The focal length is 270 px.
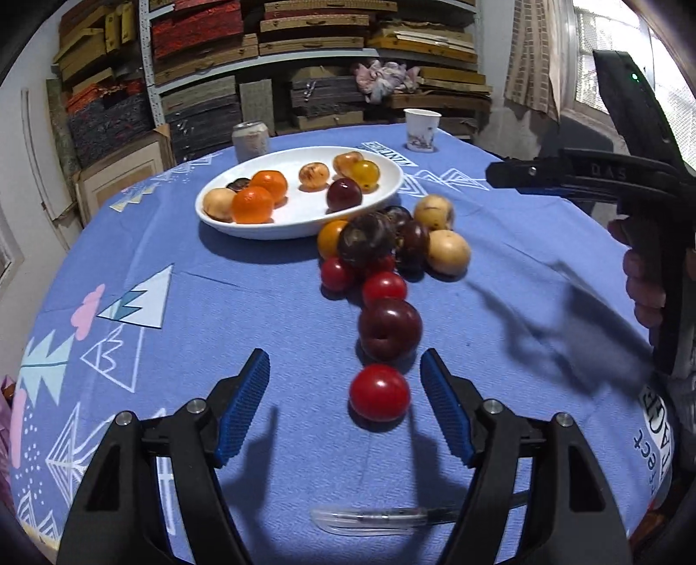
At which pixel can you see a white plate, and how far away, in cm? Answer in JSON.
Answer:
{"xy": [305, 222], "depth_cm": 21.5}

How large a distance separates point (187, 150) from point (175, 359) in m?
1.390

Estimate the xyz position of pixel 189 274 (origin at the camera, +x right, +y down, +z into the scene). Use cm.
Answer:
(-15.4, -1.2, 23.4)

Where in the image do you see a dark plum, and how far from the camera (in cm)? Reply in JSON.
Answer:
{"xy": [389, 328], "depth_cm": 14.6}

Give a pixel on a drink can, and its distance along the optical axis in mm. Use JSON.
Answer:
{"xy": [250, 139], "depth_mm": 382}

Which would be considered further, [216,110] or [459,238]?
[216,110]

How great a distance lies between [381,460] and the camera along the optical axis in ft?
0.394

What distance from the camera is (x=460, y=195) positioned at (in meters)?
0.327

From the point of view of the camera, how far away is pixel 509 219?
284 mm

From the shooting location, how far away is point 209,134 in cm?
108.7

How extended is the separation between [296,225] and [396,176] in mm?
152

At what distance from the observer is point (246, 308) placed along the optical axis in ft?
0.660

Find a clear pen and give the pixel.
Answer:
(374, 520)

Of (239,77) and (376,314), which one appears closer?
(376,314)

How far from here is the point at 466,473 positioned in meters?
0.108

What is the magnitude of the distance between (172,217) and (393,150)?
0.414 metres

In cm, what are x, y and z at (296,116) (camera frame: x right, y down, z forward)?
(-25.3, -91.6, 120.9)

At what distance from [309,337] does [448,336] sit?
97 millimetres

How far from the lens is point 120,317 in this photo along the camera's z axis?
0.644ft

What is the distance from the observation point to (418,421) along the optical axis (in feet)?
0.442

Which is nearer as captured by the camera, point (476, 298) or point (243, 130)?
point (476, 298)

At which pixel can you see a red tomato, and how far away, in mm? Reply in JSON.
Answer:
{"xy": [379, 392], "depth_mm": 124}
